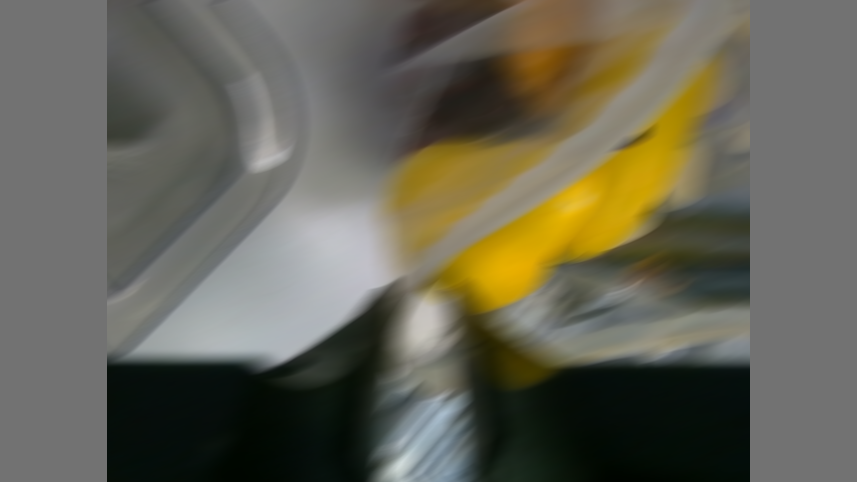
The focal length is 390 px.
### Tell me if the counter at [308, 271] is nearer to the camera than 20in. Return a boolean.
true

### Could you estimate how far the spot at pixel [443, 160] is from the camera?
5.8in

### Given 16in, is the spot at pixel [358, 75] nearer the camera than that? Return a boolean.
true

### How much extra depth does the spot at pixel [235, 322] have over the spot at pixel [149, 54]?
2.2in

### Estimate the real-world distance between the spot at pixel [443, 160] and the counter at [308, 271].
5.6in

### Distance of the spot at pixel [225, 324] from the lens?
9.1in

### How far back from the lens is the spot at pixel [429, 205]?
5.4in

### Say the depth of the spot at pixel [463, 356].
3.9in

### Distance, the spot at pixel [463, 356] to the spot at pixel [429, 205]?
2.2in

